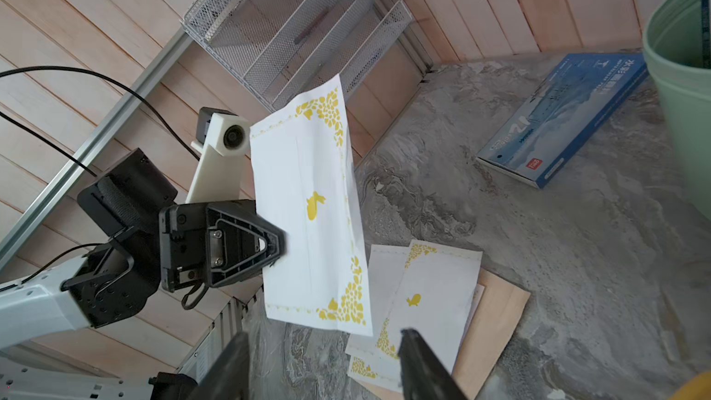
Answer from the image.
Which direction and how far sideways to align the fingertips with the stationery paper located at column 316, row 293 (metres)?
left: 0.009 metres
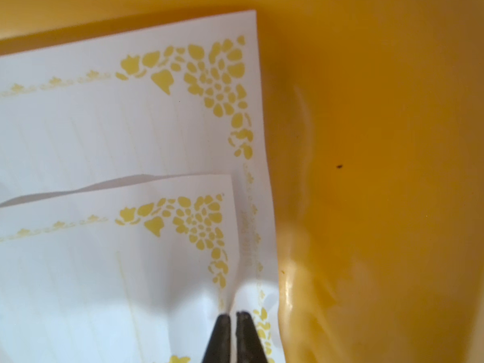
Which direction and how far sideways to align the fingertips with the stationery paper located at column 94, row 292?
1: left: 0.053 metres
2: right: 0.053 metres
1
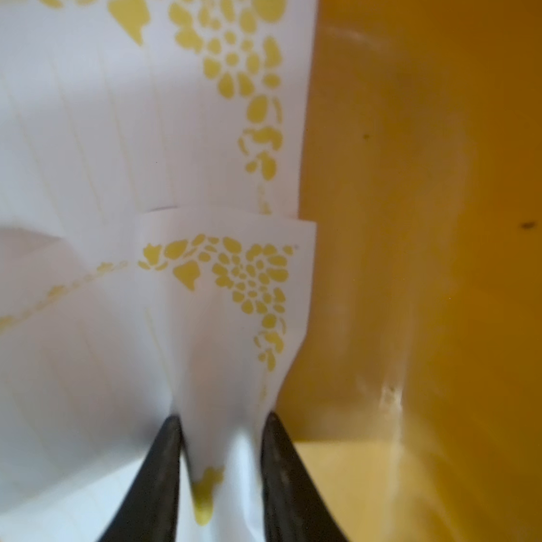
Which direction and how far sideways to align the fingertips with the stationery paper located at column 7, row 106?
1: left: 0.040 metres
2: right: 0.040 metres
1
